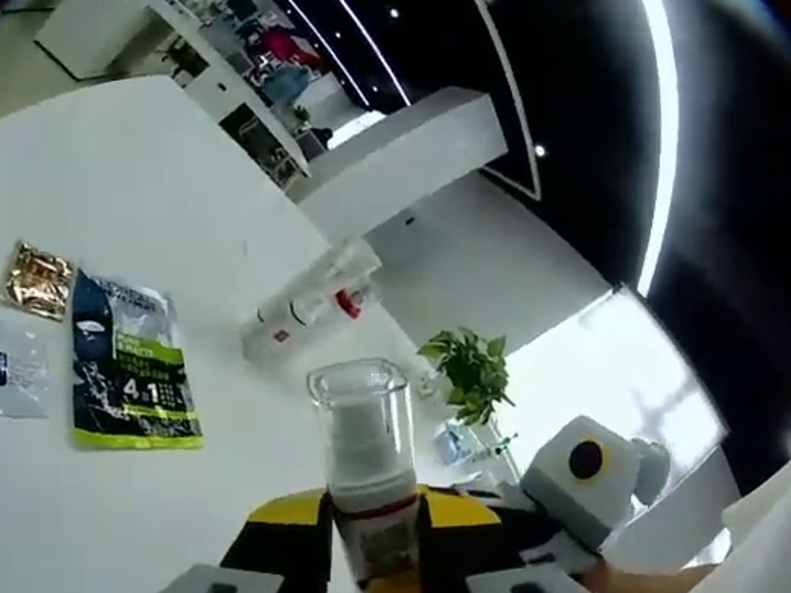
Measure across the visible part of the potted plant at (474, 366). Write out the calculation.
Actual size ≈ 31.1 cm
Endpoints: (455, 332), (495, 403)
Apparent size = √((495 − 455)² + (403 − 332)²) = 81 px
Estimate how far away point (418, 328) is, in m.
3.07
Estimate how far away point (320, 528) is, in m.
0.08
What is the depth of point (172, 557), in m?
0.15
